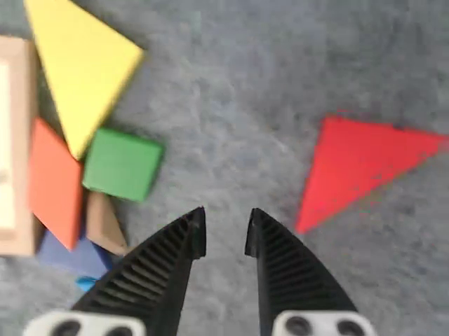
1. If objects are stored in an array ordered by image column, with index 0 at the left, which gets index 0: the red triangle or the green square?
the green square
2. In a 1x2 grid whose cells are indexed by decreasing x, which cell contains the green square, column 1 or column 0?
column 1
3. Going by the picture, should the red triangle be shifted left or right to make it more off-centre?
right
